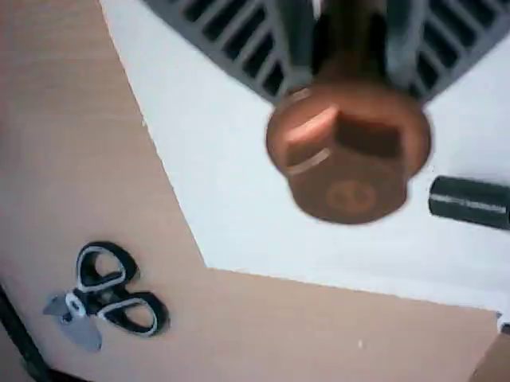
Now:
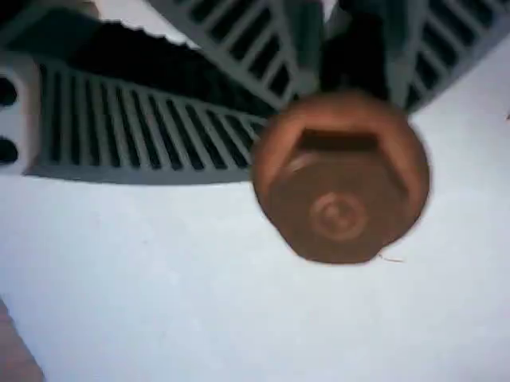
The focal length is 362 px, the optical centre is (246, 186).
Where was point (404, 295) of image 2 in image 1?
out of view
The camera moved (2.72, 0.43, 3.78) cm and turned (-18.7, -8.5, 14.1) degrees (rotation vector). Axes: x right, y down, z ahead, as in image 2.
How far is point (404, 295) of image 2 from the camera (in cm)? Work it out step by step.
Same point in image 1: out of view, so can't triangulate
Estimated depth ~ 28.2 cm
